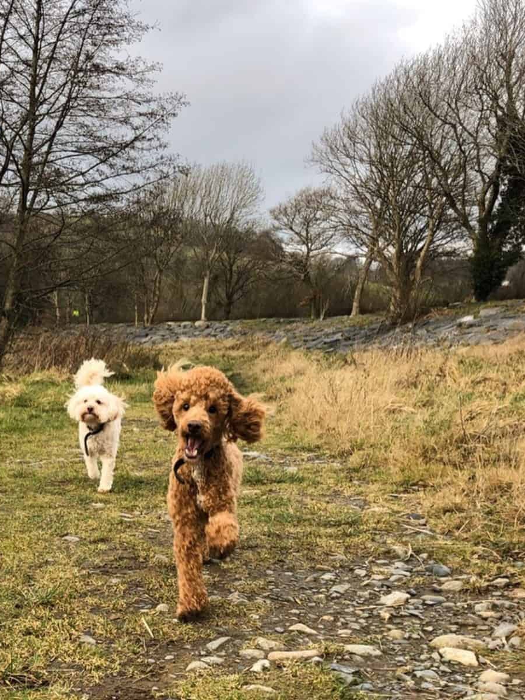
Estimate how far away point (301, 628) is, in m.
3.070
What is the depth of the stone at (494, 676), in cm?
253.7
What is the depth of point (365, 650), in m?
2.826
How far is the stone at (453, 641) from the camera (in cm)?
290.4
